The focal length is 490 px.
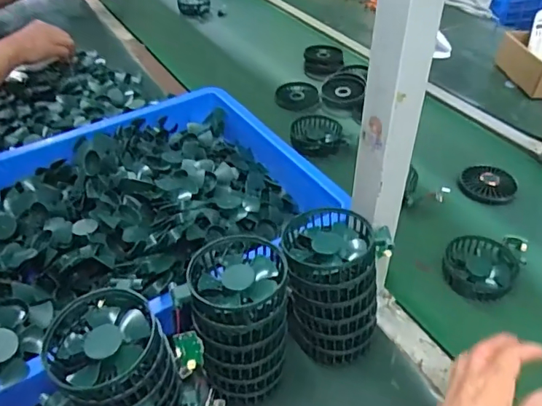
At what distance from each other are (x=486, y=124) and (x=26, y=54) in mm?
854

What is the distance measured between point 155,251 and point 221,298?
0.121 meters

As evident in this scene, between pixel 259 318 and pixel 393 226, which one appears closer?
pixel 259 318

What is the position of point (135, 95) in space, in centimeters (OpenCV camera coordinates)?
(-25.4, -20.2, 92.2)

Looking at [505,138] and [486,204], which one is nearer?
[486,204]

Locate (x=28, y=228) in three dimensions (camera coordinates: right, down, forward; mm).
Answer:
(-302, 32, 611)

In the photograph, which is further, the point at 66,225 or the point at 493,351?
the point at 66,225

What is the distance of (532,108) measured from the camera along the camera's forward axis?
36.03 inches

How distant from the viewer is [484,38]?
117.1 cm

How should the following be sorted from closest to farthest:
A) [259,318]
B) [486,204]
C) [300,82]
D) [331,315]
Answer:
[259,318] < [331,315] < [486,204] < [300,82]

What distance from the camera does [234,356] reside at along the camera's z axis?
1.475 feet

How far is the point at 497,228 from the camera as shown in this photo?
2.301 feet

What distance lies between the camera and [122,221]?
576 millimetres

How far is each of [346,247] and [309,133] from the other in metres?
0.379

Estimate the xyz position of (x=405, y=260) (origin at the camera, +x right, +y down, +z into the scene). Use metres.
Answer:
(0.177, 0.076, 0.648)

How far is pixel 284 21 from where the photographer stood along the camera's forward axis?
3.917ft

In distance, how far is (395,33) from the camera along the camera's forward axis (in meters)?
0.393

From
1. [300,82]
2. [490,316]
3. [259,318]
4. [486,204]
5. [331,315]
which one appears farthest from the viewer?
[300,82]

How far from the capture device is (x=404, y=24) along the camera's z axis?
15.06 inches

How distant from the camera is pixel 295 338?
54.9 cm

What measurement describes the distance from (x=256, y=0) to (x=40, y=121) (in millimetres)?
717

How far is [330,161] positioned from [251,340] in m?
0.438

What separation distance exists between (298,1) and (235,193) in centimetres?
109.0
